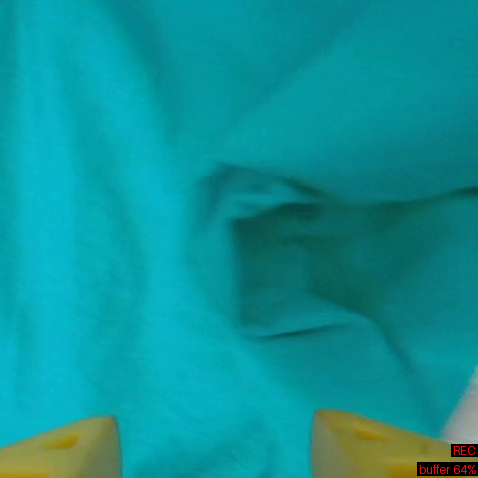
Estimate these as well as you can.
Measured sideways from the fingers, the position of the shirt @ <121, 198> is 1.3 inches left.
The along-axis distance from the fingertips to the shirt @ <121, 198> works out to 3.9 inches.
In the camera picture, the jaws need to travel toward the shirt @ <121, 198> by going up.
